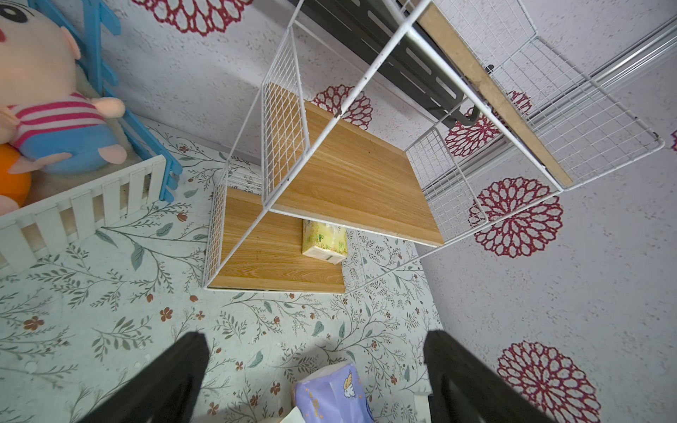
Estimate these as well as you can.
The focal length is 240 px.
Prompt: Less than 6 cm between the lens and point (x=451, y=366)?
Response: Nope

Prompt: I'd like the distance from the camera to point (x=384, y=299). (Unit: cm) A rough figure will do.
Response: 61 cm

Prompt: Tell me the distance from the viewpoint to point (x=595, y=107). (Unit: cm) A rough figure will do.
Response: 56 cm

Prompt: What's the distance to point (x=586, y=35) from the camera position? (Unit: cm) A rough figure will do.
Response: 47 cm

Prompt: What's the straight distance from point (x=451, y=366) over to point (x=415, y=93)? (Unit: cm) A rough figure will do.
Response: 42 cm

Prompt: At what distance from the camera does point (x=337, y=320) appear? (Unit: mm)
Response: 495 mm

